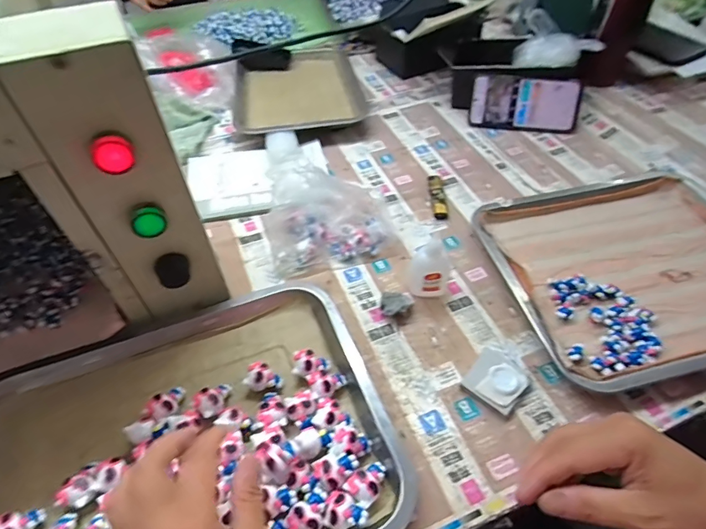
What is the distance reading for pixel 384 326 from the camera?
1.523ft

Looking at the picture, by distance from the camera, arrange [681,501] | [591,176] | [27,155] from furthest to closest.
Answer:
[591,176], [27,155], [681,501]

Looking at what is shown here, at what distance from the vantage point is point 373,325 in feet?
1.532

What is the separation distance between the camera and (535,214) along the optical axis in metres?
0.545

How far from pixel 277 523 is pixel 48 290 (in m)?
0.347

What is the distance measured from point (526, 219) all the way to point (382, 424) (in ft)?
1.041

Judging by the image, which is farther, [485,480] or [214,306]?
[214,306]

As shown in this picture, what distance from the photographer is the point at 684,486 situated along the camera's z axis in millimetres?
260

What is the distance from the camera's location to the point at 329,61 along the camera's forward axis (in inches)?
31.58

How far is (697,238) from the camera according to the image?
51.2 cm

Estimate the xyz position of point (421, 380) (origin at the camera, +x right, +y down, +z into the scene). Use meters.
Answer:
(0.067, 0.113, 0.423)

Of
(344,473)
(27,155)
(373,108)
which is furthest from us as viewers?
(373,108)

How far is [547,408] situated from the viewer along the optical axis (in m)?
0.401

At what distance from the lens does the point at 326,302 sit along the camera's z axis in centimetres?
46.1

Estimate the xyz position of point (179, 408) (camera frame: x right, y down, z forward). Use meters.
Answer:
(-0.157, 0.130, 0.395)

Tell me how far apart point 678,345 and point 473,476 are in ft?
0.810

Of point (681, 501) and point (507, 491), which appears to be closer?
point (681, 501)

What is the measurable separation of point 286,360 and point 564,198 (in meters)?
0.402

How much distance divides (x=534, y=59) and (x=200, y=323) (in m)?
0.563

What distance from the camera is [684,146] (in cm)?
56.6

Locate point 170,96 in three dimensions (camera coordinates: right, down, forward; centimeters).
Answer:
(-29.2, -27.0, 69.9)

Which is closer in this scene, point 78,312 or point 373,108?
point 78,312

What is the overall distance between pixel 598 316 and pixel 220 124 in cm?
60.8
